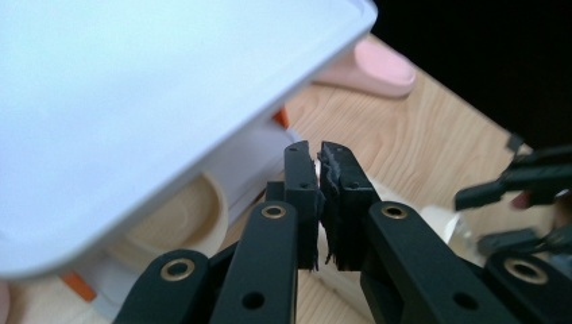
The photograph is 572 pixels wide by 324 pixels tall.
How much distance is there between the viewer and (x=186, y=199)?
233 mm

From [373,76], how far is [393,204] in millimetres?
371

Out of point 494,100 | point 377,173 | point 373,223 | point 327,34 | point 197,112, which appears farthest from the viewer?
point 494,100

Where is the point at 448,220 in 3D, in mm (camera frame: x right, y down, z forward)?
(119, 43, 213)

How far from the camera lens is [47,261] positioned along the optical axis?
0.262 feet

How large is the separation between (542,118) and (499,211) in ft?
0.821

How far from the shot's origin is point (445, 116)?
455mm

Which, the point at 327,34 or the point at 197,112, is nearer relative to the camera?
the point at 197,112

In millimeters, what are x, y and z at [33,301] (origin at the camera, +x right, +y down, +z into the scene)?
(-180, 99, 207)

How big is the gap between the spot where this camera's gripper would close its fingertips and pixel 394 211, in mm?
44

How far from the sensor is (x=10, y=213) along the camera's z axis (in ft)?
0.275

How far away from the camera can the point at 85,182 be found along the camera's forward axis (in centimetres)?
9.5

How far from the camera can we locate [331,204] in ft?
0.276

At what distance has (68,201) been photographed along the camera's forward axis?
0.090 meters

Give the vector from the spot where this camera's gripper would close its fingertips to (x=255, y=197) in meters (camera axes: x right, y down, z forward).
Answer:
(-0.040, 0.028, 0.174)

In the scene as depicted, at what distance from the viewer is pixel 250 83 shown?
0.450 feet

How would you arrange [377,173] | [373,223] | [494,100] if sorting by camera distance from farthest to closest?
[494,100] → [377,173] → [373,223]

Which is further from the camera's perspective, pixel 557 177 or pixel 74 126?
pixel 557 177

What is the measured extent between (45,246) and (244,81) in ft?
0.314

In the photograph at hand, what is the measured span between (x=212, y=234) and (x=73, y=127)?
0.403 feet

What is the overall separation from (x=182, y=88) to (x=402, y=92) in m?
0.383

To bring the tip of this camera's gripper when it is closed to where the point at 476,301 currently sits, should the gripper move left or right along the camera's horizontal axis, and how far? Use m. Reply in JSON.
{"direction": "right", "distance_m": 0.021}

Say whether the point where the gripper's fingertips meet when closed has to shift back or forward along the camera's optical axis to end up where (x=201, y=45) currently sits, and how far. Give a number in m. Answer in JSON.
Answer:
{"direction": "forward", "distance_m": 0.029}

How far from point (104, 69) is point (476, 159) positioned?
46.4 cm

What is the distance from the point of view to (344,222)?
0.079 m

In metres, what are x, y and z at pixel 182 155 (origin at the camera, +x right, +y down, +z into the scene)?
(-0.038, -0.002, 0.108)

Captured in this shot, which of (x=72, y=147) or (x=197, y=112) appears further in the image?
(x=197, y=112)
